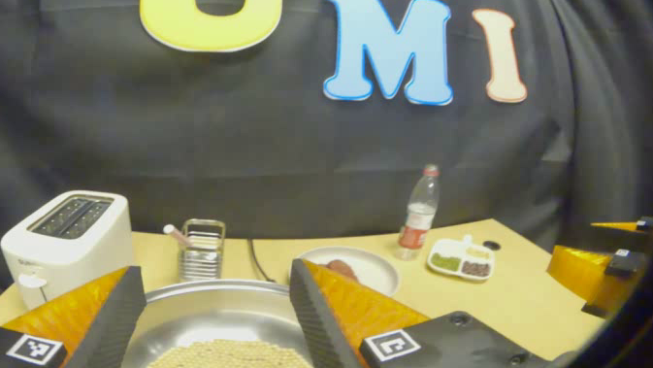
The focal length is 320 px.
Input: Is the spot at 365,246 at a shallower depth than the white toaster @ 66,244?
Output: No.
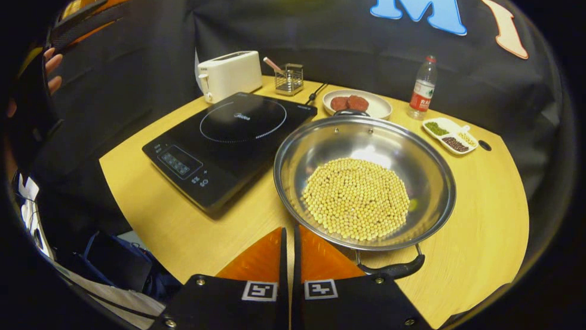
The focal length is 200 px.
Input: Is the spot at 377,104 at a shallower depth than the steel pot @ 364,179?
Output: No.
